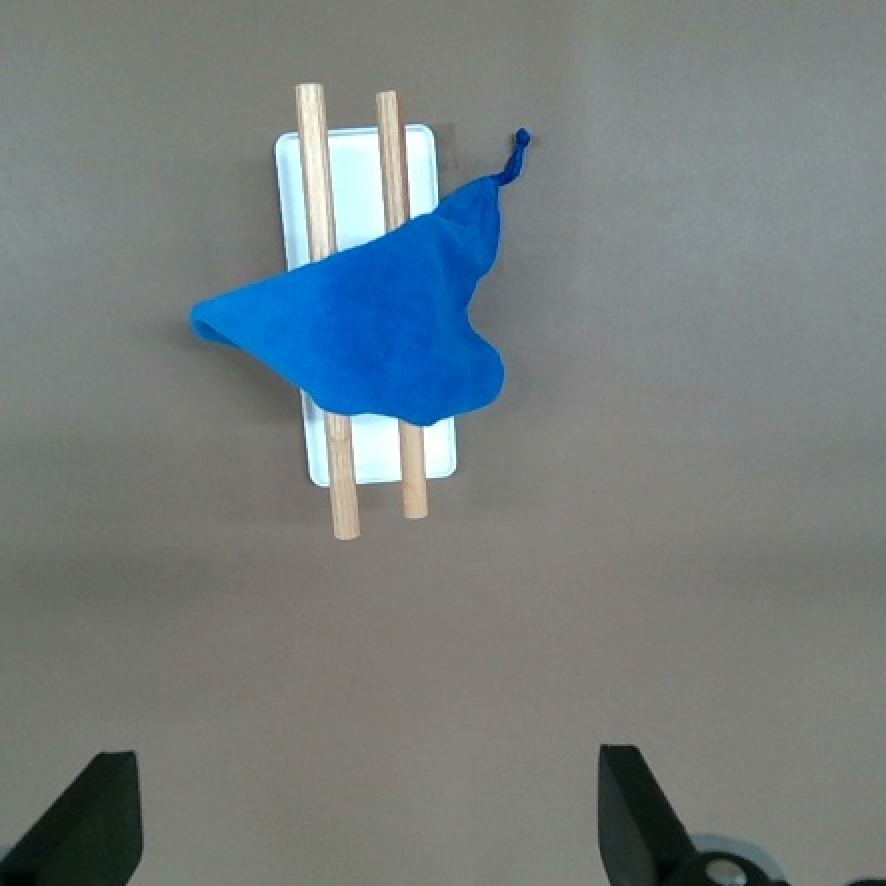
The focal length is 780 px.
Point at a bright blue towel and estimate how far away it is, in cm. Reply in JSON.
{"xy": [365, 329], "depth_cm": 40.8}
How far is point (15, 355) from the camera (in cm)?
53.5
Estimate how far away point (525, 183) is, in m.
0.527
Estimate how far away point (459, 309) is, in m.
0.476
